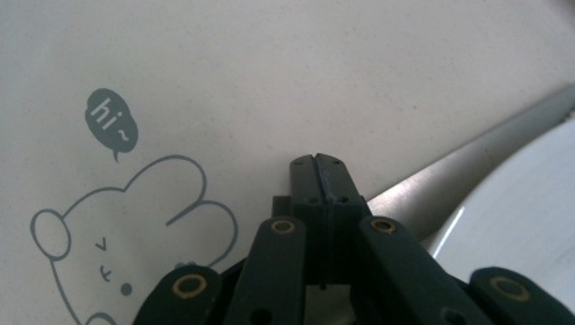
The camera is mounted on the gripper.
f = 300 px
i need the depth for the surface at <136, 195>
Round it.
12 cm
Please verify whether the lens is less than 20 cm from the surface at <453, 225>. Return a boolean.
True
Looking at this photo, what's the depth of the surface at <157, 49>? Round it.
13 cm
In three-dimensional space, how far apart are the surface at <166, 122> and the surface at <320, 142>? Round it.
6 cm
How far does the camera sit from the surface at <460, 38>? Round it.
12 cm
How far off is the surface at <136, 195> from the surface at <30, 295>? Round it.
5 cm
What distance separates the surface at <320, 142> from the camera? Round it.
12 cm
